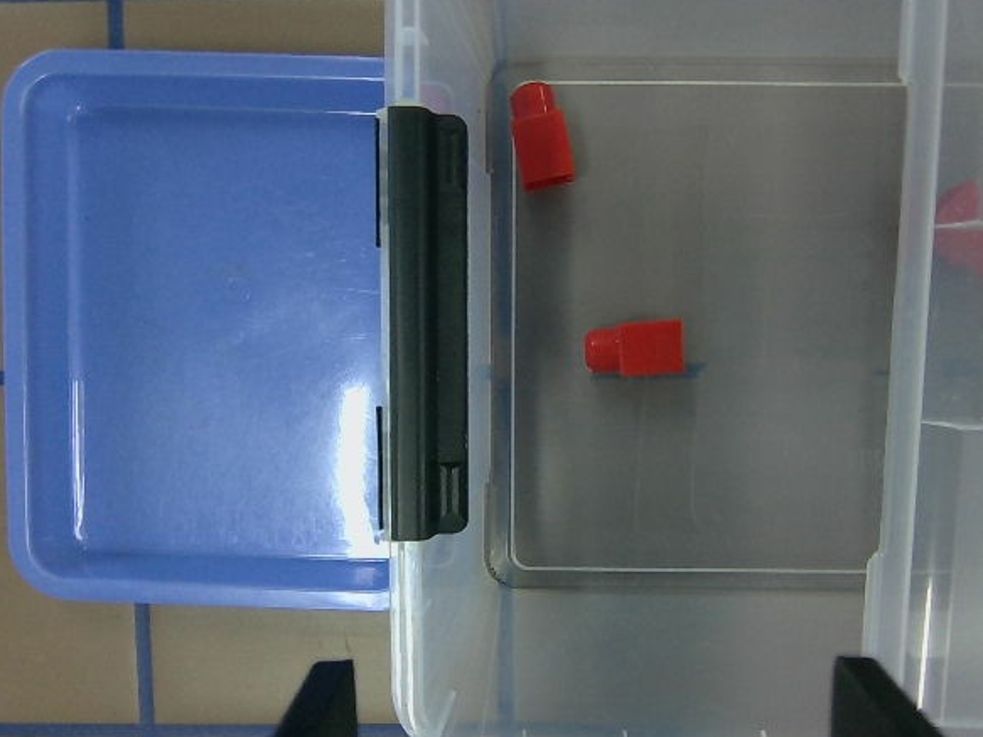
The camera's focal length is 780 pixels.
**Question:** In which lateral direction, left or right, does the lid located at x=191, y=257 sit relative to the gripper?
[a] left
[b] right
**Answer:** [a]

**Question:** Determine the axial distance between the fingertips and the lid located at x=191, y=257.
[a] 8.1cm
[b] 3.9cm
[c] 34.6cm
[d] 16.7cm
**Answer:** [c]

